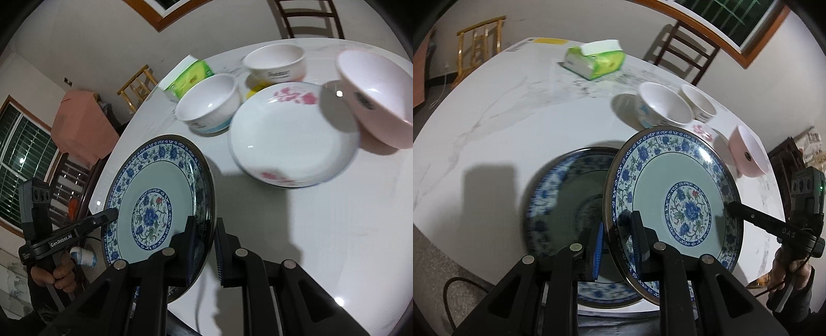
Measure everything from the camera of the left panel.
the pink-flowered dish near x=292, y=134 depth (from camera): 0.184 meters
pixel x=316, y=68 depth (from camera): 0.197 meters
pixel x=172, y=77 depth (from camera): 0.360 meters
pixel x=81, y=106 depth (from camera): 1.436 meters
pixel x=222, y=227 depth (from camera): 0.104 meters
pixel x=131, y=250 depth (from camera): 0.174 meters
